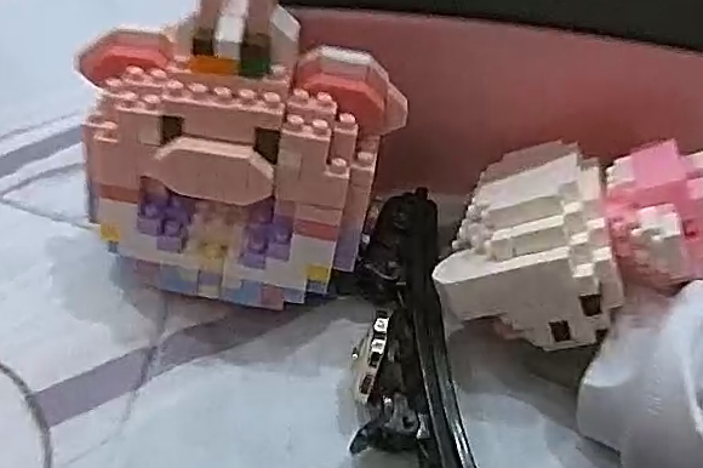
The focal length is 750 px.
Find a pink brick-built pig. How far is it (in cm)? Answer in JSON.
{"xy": [230, 146], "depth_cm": 11.8}
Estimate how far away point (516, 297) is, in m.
0.120
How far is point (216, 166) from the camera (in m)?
0.119
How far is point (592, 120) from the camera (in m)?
0.134
